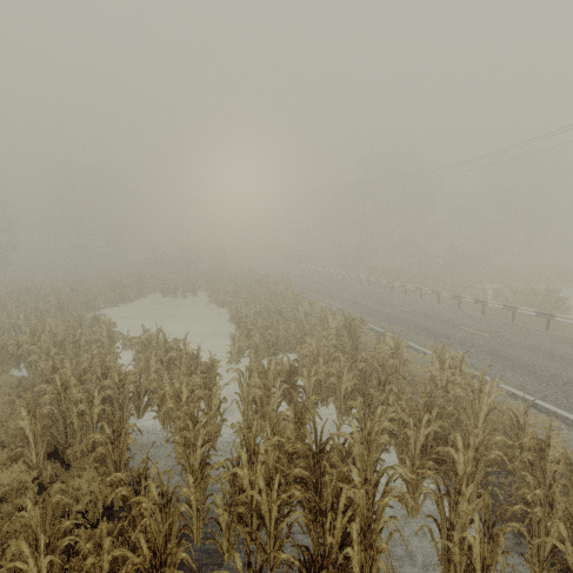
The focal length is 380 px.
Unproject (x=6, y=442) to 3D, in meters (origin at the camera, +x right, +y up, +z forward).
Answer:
(-6.28, -3.52, 8.10)

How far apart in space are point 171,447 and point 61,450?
228cm

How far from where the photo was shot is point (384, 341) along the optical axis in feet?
39.5

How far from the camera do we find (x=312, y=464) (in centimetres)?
595

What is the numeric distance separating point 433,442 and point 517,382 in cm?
591

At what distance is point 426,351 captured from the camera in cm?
1454

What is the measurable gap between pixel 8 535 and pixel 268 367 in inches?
223

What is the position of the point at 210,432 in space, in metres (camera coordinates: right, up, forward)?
(-1.72, -3.27, 8.23)

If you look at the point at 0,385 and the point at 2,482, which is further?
the point at 0,385

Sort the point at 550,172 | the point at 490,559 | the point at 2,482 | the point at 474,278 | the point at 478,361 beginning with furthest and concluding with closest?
the point at 550,172 > the point at 474,278 > the point at 478,361 > the point at 2,482 > the point at 490,559

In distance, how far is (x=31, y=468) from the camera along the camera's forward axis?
7138 millimetres

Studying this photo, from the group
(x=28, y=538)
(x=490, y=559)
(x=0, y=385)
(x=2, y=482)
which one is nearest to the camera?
(x=490, y=559)

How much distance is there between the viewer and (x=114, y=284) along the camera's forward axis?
2979 centimetres

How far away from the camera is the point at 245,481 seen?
5514 mm

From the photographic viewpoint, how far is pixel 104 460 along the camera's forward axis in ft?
23.7

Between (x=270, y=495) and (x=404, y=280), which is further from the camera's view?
(x=404, y=280)

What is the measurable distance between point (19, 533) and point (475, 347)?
14.7 metres

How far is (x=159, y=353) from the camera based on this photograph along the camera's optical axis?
39.4ft

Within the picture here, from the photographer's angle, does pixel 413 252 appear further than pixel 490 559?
Yes

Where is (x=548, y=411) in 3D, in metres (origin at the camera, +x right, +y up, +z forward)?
(6.58, -3.16, 9.59)
